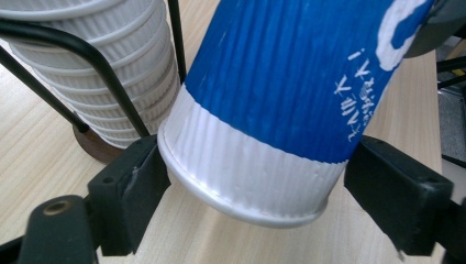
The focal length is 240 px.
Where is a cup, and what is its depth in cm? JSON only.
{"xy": [298, 58], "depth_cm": 6.1}
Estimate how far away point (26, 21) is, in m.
0.086
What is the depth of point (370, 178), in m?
0.077
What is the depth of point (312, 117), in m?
0.067
